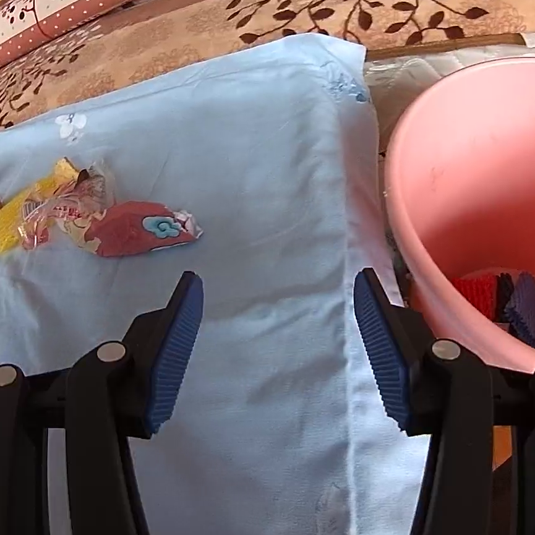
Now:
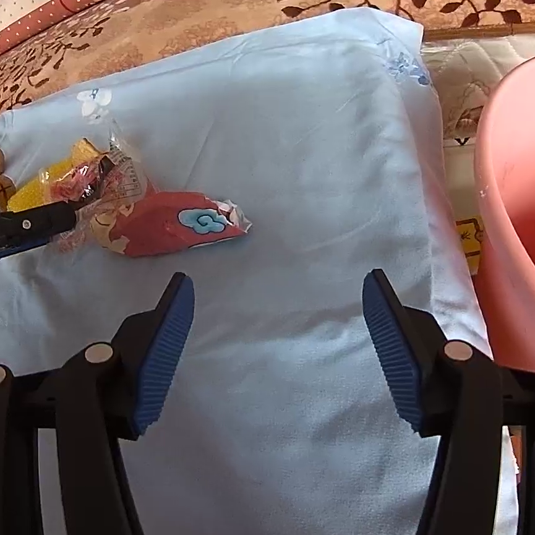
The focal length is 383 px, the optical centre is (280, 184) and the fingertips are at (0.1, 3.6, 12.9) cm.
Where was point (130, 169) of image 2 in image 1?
[101, 185]
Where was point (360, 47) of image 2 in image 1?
[305, 70]
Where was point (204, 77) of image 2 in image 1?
[167, 101]
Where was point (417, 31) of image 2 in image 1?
[359, 53]
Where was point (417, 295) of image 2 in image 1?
[332, 281]
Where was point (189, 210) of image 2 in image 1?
[151, 217]
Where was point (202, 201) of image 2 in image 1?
[162, 210]
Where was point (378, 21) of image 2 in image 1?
[322, 45]
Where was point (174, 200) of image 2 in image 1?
[139, 209]
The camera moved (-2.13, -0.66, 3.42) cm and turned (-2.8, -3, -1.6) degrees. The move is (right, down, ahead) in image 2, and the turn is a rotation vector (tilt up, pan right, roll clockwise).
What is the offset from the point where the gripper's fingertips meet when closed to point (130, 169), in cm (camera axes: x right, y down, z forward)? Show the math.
Match in image 1: (101, 185)
Lens distortion: too large to triangulate
Depth by eye ≈ 21.6 cm
Right of the camera ≈ -9.0 cm
Down from the camera ≈ -0.9 cm
Offset = (right, down, depth) - fingertips = (-9.0, -0.9, 21.6) - (0.1, 3.6, 12.9) = (-9.1, -4.5, 8.7) cm
Is that point where the fingertips would close? no
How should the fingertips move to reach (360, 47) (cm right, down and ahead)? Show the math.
Match in image 1: (305, 70)
Lens distortion: too large to triangulate
Depth by eye ≈ 27.4 cm
Right of the camera ≈ 6.1 cm
Down from the camera ≈ -10.4 cm
Offset = (right, down, depth) - fingertips = (6.1, -10.4, 27.4) - (0.1, 3.6, 12.9) = (6.0, -14.0, 14.5) cm
Is that point where the fingertips would close? no
